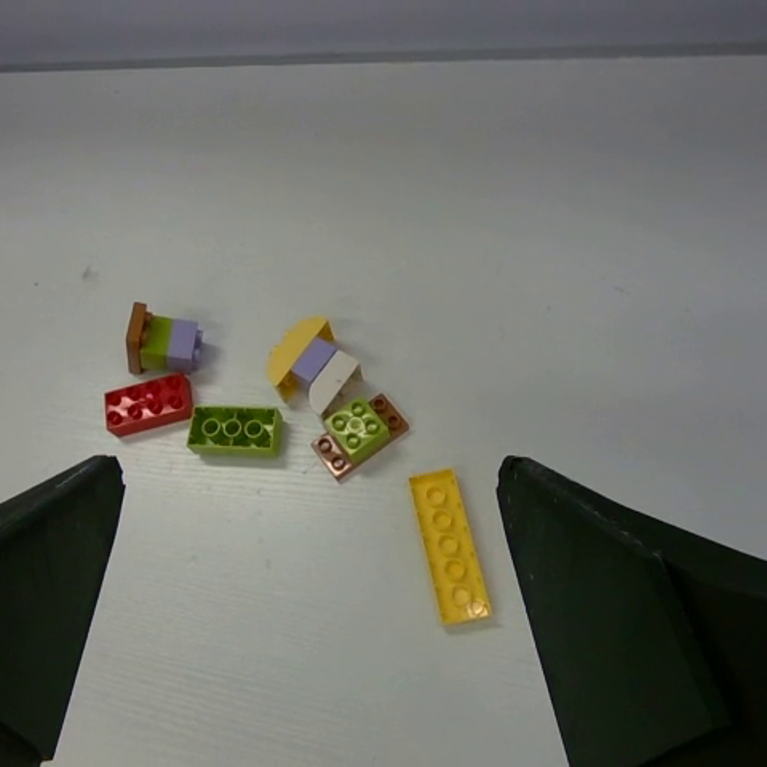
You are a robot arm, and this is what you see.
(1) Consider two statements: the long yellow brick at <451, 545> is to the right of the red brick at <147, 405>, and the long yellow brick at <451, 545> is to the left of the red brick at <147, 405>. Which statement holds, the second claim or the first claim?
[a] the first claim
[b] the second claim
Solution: [a] the first claim
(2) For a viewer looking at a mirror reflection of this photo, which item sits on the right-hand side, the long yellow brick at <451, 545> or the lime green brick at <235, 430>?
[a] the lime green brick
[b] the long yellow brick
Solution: [a] the lime green brick
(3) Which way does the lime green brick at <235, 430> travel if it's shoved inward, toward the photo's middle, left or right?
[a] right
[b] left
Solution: [a] right
